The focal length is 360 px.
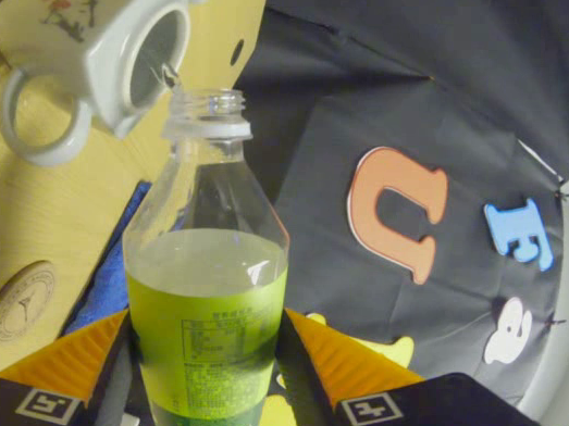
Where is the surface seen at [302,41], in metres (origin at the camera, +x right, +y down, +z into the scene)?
(0.074, -0.551, 0.896)

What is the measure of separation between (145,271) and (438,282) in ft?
2.827

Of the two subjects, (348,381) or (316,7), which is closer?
(348,381)

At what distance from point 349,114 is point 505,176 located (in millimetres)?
699

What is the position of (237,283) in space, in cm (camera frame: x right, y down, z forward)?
(-1.4, 2.6, 10.9)

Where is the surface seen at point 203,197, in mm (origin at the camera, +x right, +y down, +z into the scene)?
(-26, -6, 111)

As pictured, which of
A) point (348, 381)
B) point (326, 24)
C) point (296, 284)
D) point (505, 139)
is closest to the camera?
point (348, 381)

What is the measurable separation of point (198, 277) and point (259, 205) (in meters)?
0.035

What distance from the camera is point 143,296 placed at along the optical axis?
10.8 centimetres

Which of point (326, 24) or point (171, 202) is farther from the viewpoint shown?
point (326, 24)

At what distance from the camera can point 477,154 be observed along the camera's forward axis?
3.369 feet

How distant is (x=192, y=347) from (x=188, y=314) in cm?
1.6

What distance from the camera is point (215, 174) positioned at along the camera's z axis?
0.372 ft

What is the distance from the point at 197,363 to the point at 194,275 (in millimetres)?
40

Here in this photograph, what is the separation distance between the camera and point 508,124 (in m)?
1.088

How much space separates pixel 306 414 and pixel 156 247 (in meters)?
0.080

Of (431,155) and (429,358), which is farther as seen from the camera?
(431,155)

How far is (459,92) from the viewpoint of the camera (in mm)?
1037

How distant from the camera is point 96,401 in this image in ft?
0.235

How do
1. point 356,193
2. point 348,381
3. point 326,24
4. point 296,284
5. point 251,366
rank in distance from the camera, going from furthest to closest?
point 326,24, point 356,193, point 296,284, point 251,366, point 348,381

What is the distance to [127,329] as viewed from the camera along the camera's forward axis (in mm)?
119

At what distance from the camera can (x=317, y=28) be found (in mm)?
920

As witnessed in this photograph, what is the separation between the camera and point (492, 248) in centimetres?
94.9
